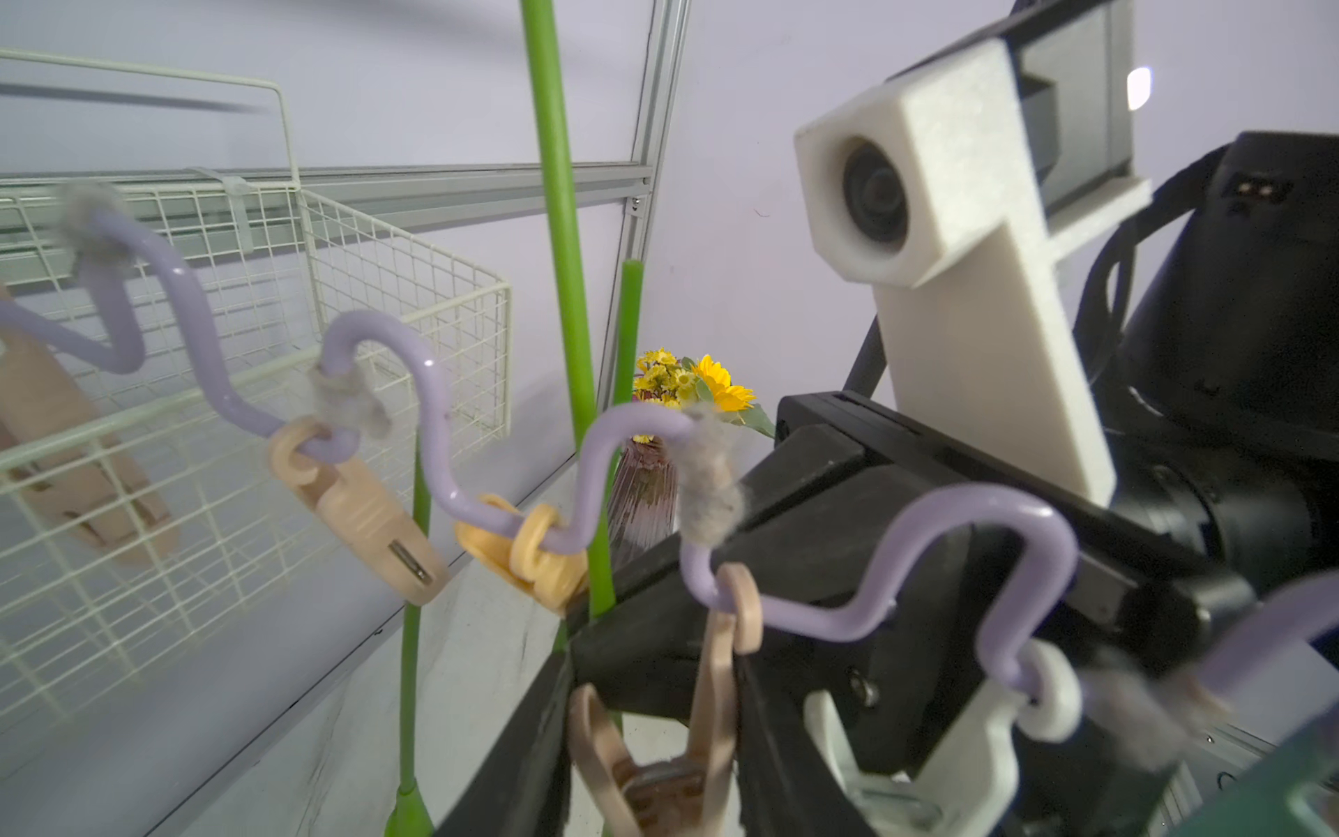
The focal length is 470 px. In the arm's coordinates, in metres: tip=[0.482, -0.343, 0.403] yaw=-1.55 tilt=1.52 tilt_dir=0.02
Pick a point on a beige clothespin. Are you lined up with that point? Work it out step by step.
Beige clothespin: pixel (713, 653)
Where the gripper would land if it went straight down: (659, 678)
Offset right in the picture ≈ 0.006 m
Offset up in the picture ≈ -0.006 m, after correcting for the viewing angle (in raw pixels, the point is above the landing spot)
Picture right, in the arm's axes = (cos(yaw), sin(yaw)) = (cos(-1.55), sin(-1.55)) = (0.021, -1.000)
Picture up, in the arm's axes = (-sin(yaw), cos(yaw)) = (1.000, 0.021)
Move = offset right * picture right + offset up * picture up = 0.006 * (0.021, -1.000) + (-0.006) * (1.000, 0.021) = (-0.006, -0.006) m
New position = tip + move = (0.482, -0.343) + (-0.006, -0.006) = (0.476, -0.349) m
Length of the move = sqrt((-0.006)^2 + (-0.006)^2) = 0.008 m
Lined up (within 0.02 m)? 0.008 < 0.02, so yes
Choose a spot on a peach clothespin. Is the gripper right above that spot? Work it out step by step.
Peach clothespin: pixel (713, 695)
Where the gripper would land if it went straight down: (659, 678)
Offset right in the picture ≈ 0.007 m
Offset up in the picture ≈ -0.010 m
Picture right, in the arm's axes = (cos(yaw), sin(yaw)) = (cos(-1.55), sin(-1.55)) = (0.021, -1.000)
Picture up, in the arm's axes = (-sin(yaw), cos(yaw)) = (1.000, 0.021)
Move = offset right * picture right + offset up * picture up = 0.007 * (0.021, -1.000) + (-0.010) * (1.000, 0.021) = (-0.010, -0.007) m
New position = tip + move = (0.482, -0.343) + (-0.010, -0.007) = (0.472, -0.350) m
Length of the move = sqrt((-0.010)^2 + (-0.007)^2) = 0.012 m
Lined up (within 0.02 m)? 0.012 < 0.02, so yes
